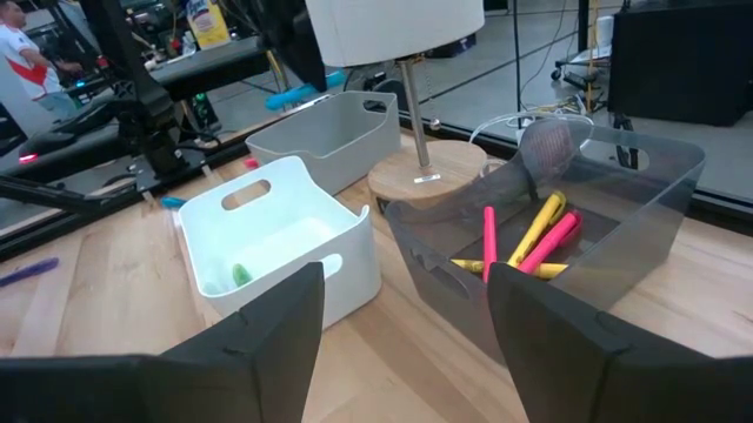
the dark grey tray at (659, 176) left-right relation to gripper:
Right
L/R of the green marker at (241, 273) w.r.t. gripper:
Left
forward gripper travel left to the green marker at (241, 273):
25.5 cm
the dark grey tray at (659, 176) approach depth from fingertips:
18.3 cm
